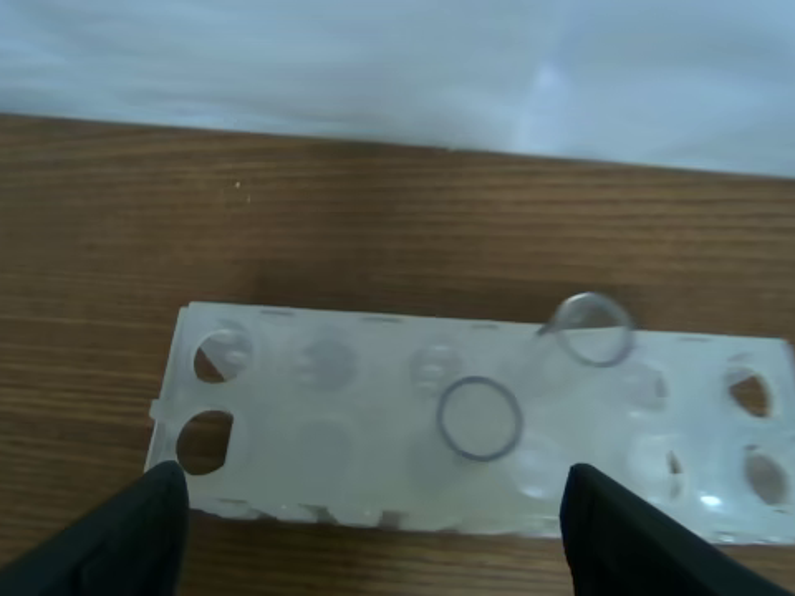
fingertips → the translucent white perforated plastic rack at (340, 457) (metres) = 0.050
